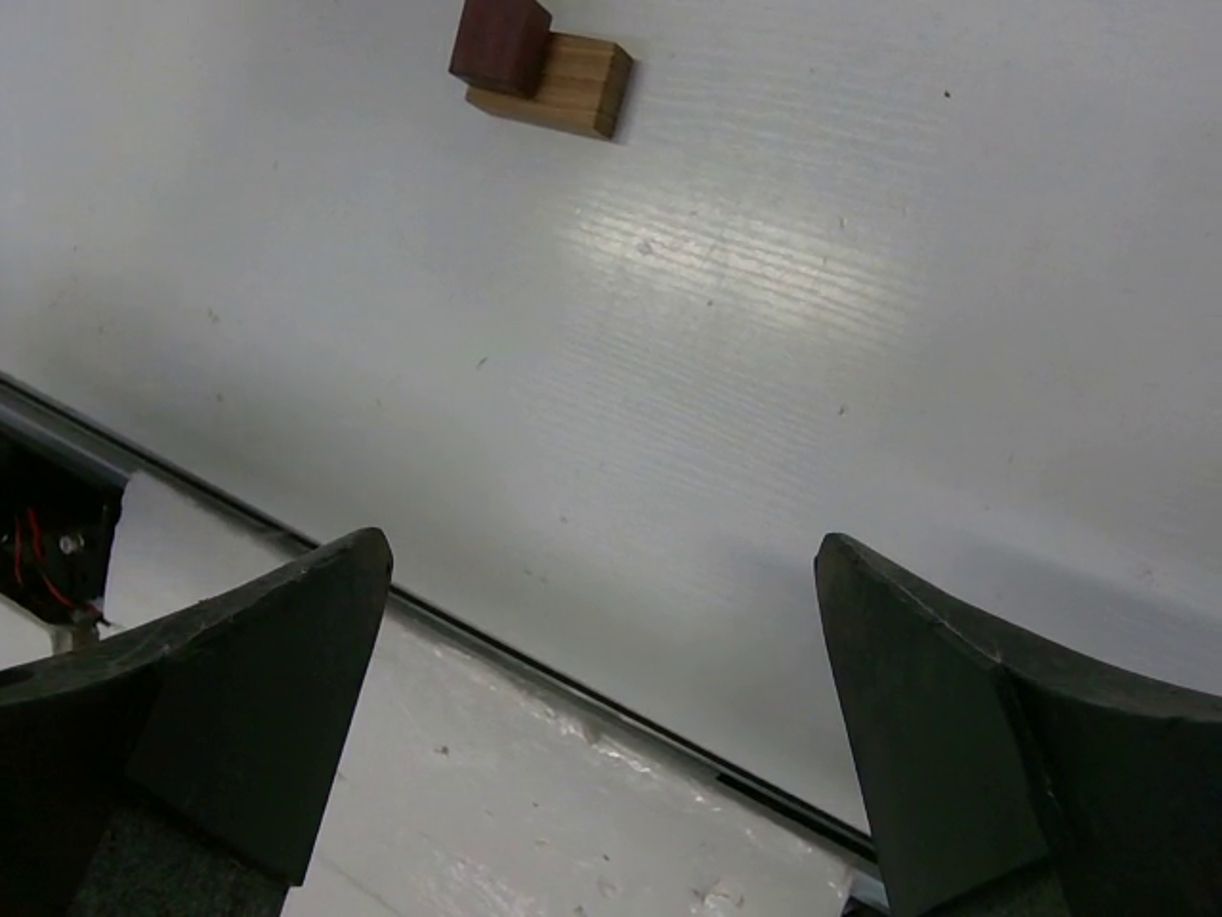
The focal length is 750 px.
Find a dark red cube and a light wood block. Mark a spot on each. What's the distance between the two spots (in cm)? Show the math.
Dark red cube: pixel (503, 33), depth ≈ 26.1 cm
Light wood block: pixel (583, 85), depth ≈ 26.6 cm
Difference across the image ≈ 3.2 cm
Depth difference = 26.6 - 26.1 = 0.5 cm
Total distance = √(difference across the image² + depth difference²) = √(3.2² + 0.5²) = 3.2 cm
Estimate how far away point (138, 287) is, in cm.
39.8
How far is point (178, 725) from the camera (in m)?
0.081
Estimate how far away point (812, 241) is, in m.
0.252
